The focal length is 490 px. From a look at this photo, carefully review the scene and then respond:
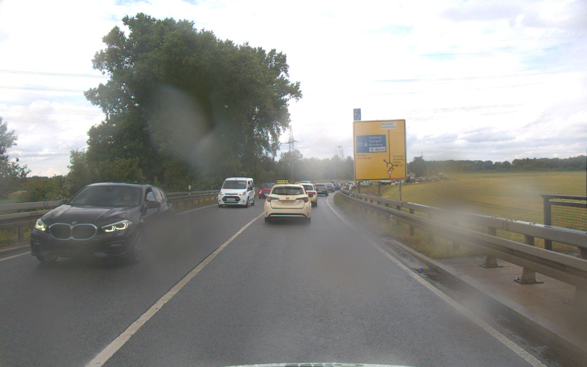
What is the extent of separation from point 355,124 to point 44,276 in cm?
3227

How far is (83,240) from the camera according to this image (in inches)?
358

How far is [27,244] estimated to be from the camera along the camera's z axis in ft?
37.4

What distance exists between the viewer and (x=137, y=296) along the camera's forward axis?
6.45 m

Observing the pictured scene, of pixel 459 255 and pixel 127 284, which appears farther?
pixel 459 255

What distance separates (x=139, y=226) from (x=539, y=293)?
690 centimetres

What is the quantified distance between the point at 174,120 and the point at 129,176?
142ft

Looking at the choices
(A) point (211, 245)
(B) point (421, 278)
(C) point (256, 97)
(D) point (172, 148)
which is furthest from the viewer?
(C) point (256, 97)

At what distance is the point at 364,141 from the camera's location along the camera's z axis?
38575 mm

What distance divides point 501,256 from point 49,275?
23.4ft

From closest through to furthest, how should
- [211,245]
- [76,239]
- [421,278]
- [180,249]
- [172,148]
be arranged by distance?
[421,278] → [76,239] → [180,249] → [211,245] → [172,148]

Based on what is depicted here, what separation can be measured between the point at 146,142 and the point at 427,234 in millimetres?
67589

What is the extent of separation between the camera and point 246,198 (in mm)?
30040

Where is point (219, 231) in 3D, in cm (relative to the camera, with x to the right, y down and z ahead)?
(-245, 149, 1527)

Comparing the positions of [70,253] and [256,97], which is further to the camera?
[256,97]

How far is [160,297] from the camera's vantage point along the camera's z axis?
20.9 ft

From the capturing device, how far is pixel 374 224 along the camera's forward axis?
16651mm

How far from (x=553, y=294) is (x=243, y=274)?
4580 millimetres

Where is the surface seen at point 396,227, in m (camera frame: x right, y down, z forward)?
(3.06, 1.39, 15.30)

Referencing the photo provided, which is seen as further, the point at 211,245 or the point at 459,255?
the point at 211,245

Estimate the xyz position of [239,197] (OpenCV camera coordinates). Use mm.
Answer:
(-3560, 954, 29970)

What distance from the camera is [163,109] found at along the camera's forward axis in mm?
74699

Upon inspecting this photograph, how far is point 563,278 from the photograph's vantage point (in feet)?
18.6
